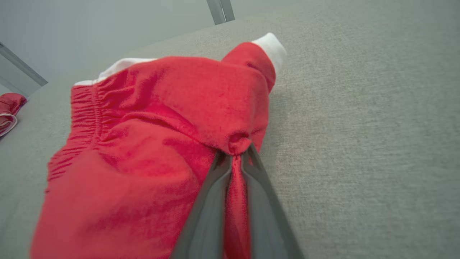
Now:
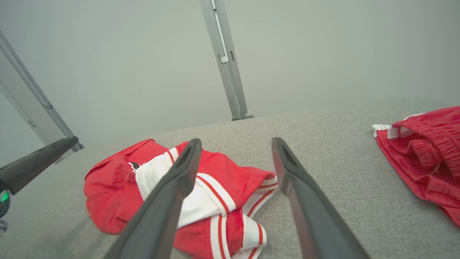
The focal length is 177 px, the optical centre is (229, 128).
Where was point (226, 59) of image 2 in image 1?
out of view
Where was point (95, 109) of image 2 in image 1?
[52, 41]
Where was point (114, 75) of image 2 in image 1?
out of view
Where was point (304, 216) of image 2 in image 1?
on the gripper
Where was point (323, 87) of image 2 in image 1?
out of view
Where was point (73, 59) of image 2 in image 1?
out of view
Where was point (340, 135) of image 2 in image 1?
[363, 15]
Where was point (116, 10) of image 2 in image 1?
out of view
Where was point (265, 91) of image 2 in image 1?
out of view
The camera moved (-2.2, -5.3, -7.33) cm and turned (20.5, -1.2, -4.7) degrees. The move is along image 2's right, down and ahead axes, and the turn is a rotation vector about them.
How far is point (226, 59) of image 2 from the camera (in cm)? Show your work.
Match in image 1: out of view, so can't triangulate
Estimated depth: about 64.9 cm
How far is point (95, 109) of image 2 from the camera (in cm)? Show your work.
Match in image 1: (52, 41)
Lens distortion: too large to triangulate
Estimated depth: about 85.3 cm
